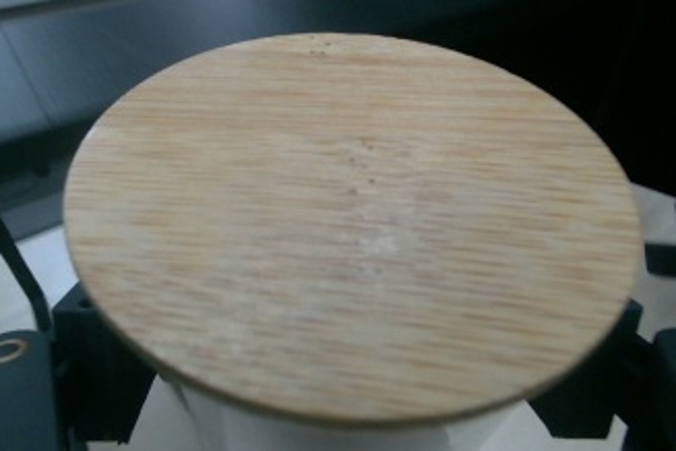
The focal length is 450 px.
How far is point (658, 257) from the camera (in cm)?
40.0
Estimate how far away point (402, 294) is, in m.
0.06
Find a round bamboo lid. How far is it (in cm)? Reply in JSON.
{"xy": [352, 224], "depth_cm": 7.0}
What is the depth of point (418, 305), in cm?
6.0
